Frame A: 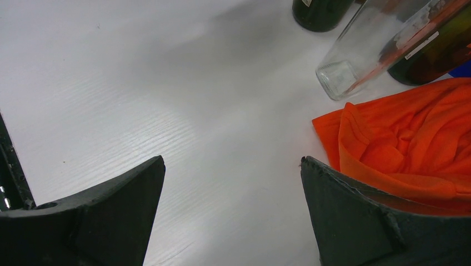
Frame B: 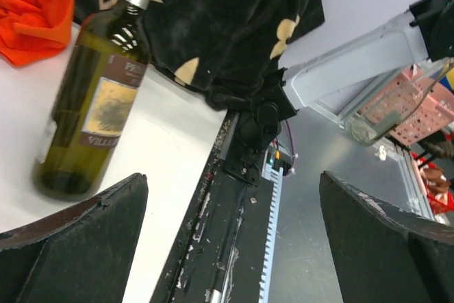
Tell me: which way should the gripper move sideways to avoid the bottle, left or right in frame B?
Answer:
right
